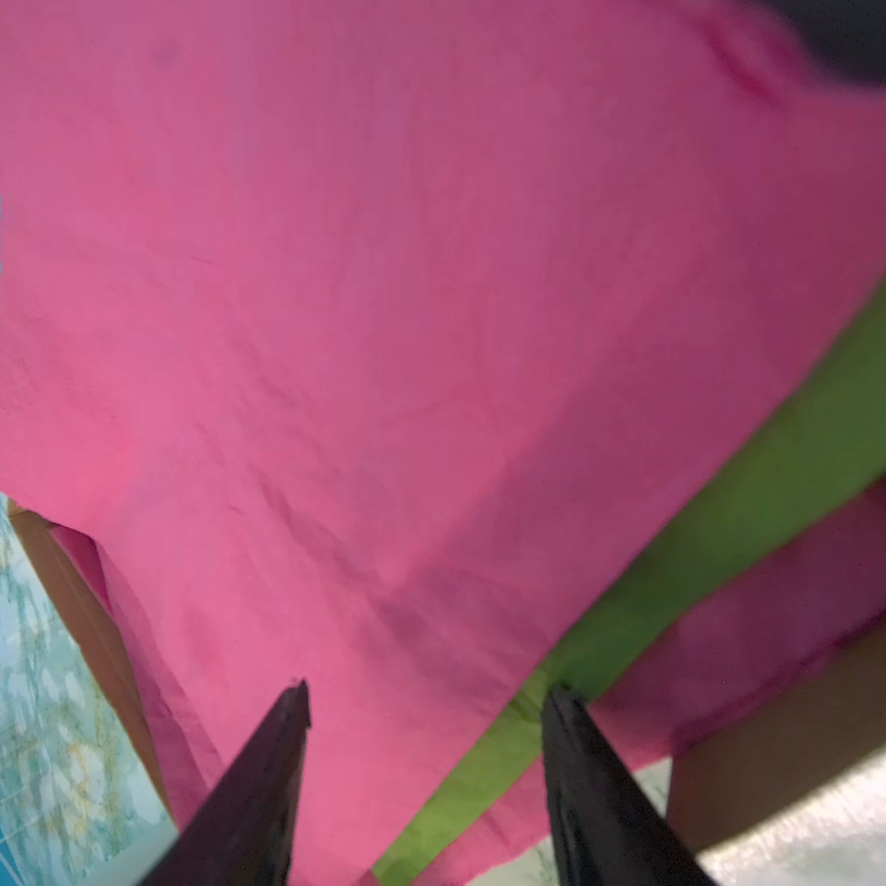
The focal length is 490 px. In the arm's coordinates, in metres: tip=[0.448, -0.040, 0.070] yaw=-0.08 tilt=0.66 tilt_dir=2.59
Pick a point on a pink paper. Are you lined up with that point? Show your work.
Pink paper: pixel (434, 269)
Going straight down, the gripper lands at: (446, 678)
Offset right in the picture: about -0.002 m
Offset up in the picture: about 0.077 m
Picture right, in the arm's axes = (cos(yaw), sin(yaw)) = (cos(-0.08), sin(-0.08)) = (0.997, -0.080)
Picture up, in the arm's axes = (-sin(yaw), cos(yaw)) = (0.080, 0.997)
Move = offset right * picture right + offset up * picture up = -0.002 * (0.997, -0.080) + 0.077 * (0.080, 0.997) = (0.004, 0.077) m
Goal = tip + move = (0.448, -0.040) + (0.004, 0.077) = (0.452, 0.037) m
Distance to move = sqrt(0.004^2 + 0.077^2) = 0.077 m
Lined up (within 0.02 m)? 0.077 >= 0.02, so no
